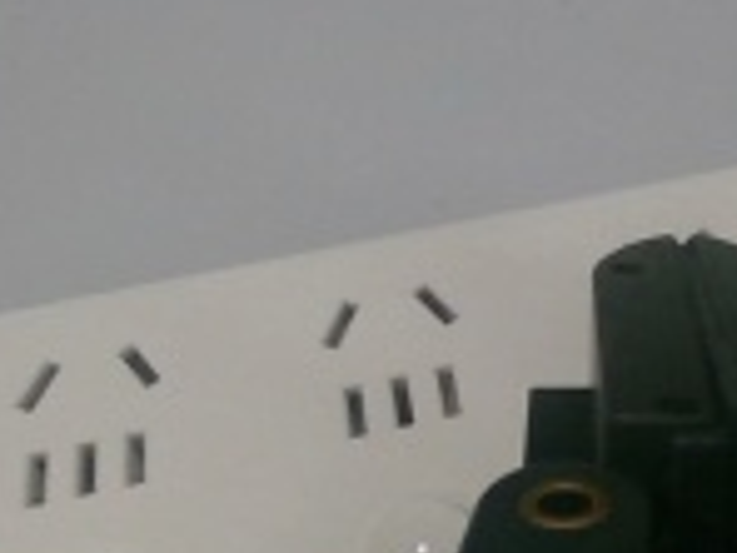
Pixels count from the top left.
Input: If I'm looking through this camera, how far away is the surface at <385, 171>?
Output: 8.5 inches
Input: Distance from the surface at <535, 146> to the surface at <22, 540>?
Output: 4.6 inches
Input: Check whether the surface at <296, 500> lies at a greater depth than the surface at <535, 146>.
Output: nope
